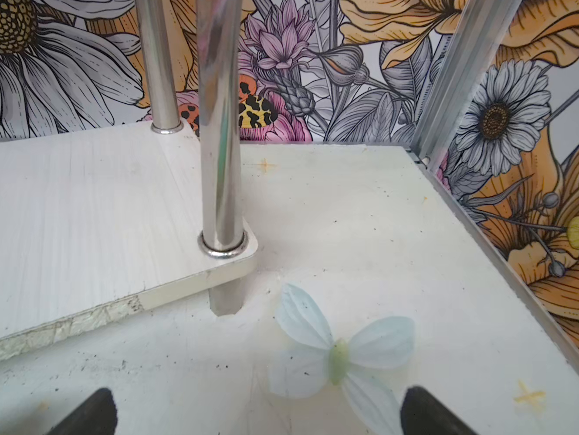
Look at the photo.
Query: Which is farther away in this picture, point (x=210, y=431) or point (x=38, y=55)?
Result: Point (x=38, y=55)
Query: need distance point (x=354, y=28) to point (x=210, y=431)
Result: 42.4 cm
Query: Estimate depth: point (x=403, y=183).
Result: 37.6 cm
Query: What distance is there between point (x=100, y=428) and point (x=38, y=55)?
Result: 44.3 cm
